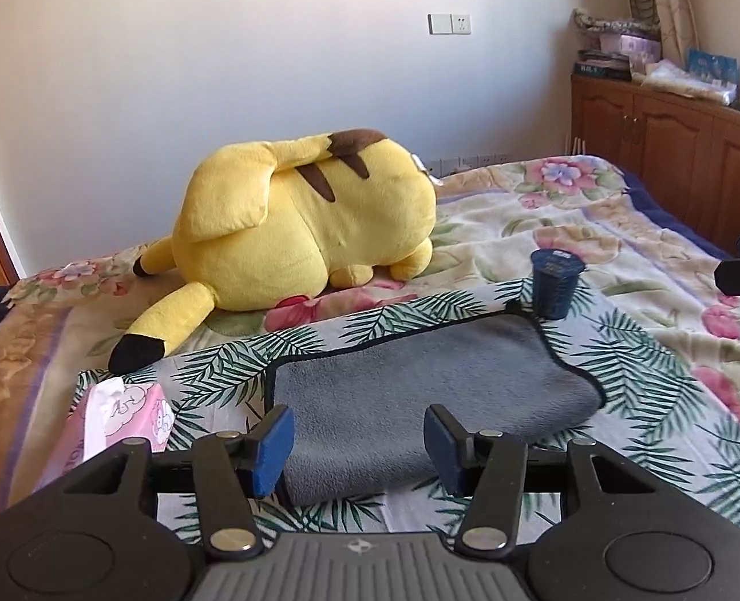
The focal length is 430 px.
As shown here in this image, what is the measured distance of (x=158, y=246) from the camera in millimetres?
660

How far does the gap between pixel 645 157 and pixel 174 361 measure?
1.634 m

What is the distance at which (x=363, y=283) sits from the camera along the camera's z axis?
0.616 m

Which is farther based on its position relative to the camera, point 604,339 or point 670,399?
point 604,339

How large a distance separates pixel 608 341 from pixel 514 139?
1475 mm

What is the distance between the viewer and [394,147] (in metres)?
0.598

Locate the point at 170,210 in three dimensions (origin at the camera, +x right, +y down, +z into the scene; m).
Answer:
(-0.765, -0.353, 1.489)

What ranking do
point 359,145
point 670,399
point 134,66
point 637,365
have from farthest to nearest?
point 134,66
point 359,145
point 637,365
point 670,399

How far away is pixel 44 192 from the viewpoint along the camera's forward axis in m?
1.281

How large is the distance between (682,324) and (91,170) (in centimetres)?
178.4

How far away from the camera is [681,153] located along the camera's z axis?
110.9 cm

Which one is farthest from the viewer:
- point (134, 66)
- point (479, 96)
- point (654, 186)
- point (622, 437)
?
point (479, 96)

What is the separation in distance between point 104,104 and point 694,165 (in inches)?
81.07

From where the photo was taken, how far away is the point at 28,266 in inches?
55.06

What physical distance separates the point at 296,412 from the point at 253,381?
8.3 cm

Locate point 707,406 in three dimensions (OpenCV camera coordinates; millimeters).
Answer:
(349, 105, 326)

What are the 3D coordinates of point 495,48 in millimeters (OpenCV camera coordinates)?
(504, -1012, 1441)

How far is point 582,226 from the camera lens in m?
0.719

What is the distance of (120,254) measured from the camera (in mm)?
789

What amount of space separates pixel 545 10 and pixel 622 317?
5.226 ft

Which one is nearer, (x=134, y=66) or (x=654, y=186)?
(x=134, y=66)

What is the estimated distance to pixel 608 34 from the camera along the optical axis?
129.0cm

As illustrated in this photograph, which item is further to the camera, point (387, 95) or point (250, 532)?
point (387, 95)
